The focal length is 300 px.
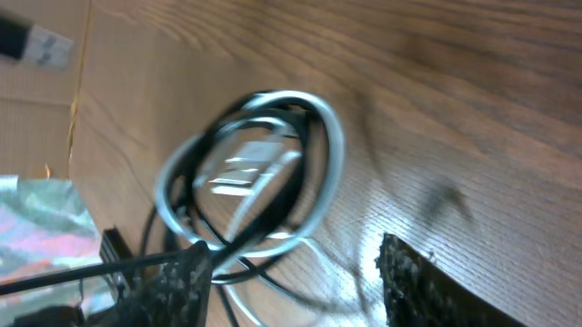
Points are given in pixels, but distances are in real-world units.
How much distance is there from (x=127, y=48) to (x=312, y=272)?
1.716 feet

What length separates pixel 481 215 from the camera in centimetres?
18.3

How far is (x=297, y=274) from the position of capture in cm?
28.0

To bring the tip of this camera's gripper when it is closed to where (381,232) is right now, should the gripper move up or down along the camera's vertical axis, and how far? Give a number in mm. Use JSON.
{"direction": "down", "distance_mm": 20}

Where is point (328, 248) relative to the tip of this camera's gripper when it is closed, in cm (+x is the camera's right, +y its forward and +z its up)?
(3.5, 16.2, -4.0)

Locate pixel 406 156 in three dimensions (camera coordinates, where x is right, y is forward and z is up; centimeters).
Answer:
(8.5, 21.4, 0.4)

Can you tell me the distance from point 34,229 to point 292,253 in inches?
36.00

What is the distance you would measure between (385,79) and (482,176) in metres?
0.096

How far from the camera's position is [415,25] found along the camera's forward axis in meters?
0.208

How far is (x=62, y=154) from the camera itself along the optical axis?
0.791 meters

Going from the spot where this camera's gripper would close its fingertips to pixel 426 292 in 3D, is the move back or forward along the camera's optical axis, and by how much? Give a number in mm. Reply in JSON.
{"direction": "back", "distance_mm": 23}

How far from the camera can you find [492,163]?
17.9 cm

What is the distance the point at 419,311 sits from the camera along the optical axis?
0.076 meters

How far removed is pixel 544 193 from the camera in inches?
6.43

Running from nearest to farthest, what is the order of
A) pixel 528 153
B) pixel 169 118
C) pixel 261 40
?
1. pixel 528 153
2. pixel 261 40
3. pixel 169 118

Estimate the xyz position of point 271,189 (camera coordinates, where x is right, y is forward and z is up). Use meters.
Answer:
(-0.017, 0.296, -0.027)

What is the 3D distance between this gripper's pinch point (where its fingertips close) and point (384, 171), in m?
0.152

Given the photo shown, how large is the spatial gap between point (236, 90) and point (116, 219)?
416mm

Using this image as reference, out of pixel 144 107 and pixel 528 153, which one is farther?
pixel 144 107

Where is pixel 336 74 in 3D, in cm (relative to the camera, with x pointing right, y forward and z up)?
(4.1, 25.1, 7.5)

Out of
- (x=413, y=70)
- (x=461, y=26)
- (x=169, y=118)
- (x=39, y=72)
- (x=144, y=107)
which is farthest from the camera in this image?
(x=39, y=72)

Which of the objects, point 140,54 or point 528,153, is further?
point 140,54

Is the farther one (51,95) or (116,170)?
(51,95)

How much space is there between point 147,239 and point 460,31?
0.503 meters

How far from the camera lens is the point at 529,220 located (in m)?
0.168

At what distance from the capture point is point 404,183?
0.214m
